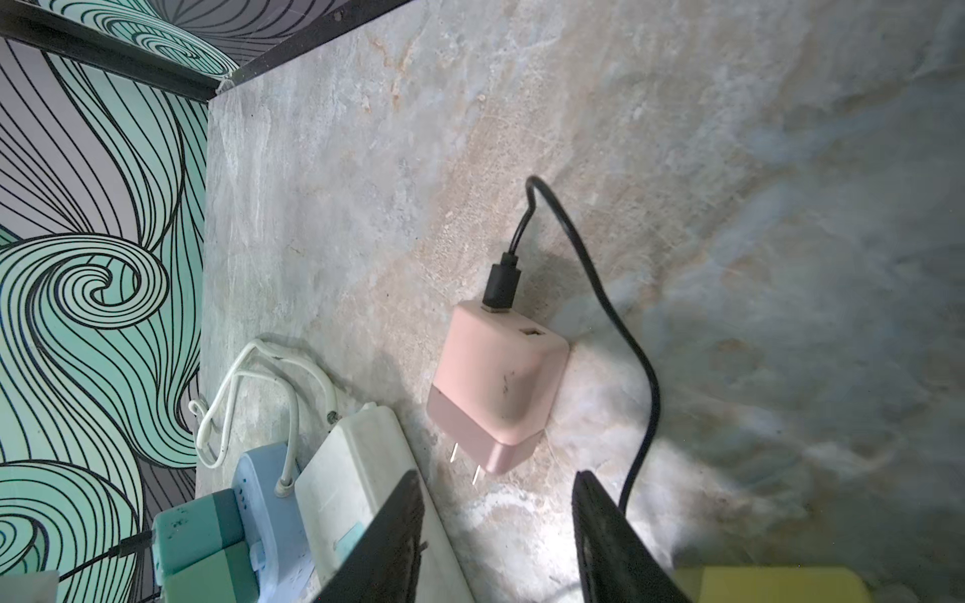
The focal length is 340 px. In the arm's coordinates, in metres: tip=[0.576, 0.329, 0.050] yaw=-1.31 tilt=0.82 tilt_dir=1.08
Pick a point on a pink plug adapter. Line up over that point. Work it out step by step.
Pink plug adapter: at (504, 357)
Where the gripper would land: (557, 449)
Offset right in the picture ≈ -0.006 m
Offset up in the picture ≈ 0.034 m
Picture right, in the arm's axes = (cos(yaw), sin(yaw)) = (cos(-1.31), sin(-1.31)) = (0.258, -0.966)
Picture up, in the arm's axes = (-sin(yaw), cos(yaw)) = (0.966, 0.258)
Move = offset right × picture right + offset up × picture up = -0.006 × (0.258, -0.966) + 0.034 × (0.966, 0.258) = (0.031, 0.015) m
Goal = tip + move = (0.576, 0.329) + (0.031, 0.015) = (0.607, 0.344) m
Length of the move = √(0.031² + 0.015²) = 0.034 m
Lined up to begin with (within 0.02 m)? 0.034 ≥ 0.02, so no
